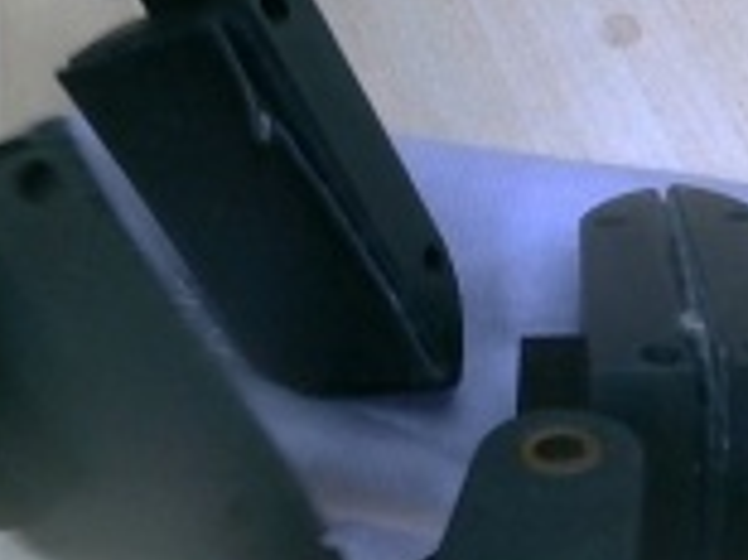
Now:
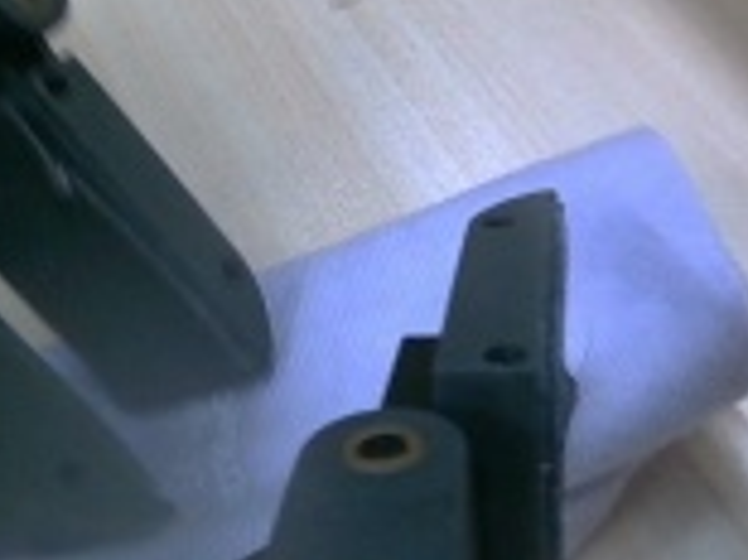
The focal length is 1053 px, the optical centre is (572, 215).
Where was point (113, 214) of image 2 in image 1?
moved
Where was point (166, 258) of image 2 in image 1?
moved
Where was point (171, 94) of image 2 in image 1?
[400, 119]
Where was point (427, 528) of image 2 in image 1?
on the gripper
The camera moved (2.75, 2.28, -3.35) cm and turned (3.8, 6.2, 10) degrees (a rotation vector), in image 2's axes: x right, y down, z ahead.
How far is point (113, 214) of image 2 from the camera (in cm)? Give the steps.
Match in image 1: it moved, so can't triangulate
Depth by eye ≈ 11.0 cm
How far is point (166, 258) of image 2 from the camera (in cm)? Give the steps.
Match in image 1: it moved, so can't triangulate
Depth by eye ≈ 11.3 cm
